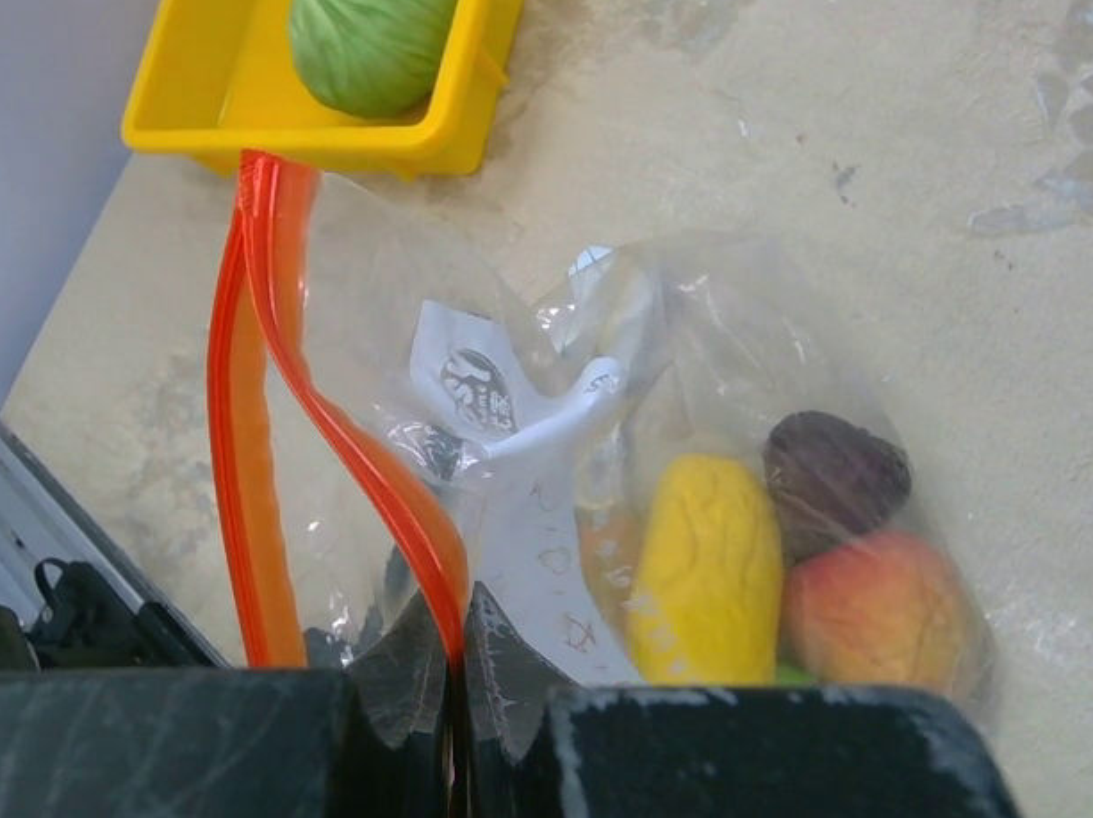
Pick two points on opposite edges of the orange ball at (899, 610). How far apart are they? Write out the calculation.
Real span ≈ 6.1 cm
Opposite edges: (784, 601), (964, 616)
Span in pixels = √((964 - 784)² + (616 - 601)²) = 181 px
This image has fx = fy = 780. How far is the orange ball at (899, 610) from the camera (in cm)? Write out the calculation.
Depth = focal length × real span / span in pixels = 780 × 6.1 / 181 = 26.3 cm
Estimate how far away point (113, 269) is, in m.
0.56
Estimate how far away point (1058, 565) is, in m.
0.27
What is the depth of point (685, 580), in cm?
27.1
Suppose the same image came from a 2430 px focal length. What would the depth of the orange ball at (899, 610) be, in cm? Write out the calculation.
Depth = focal length × real span / span in pixels = 2430 × 6.1 / 181 = 81.9 cm
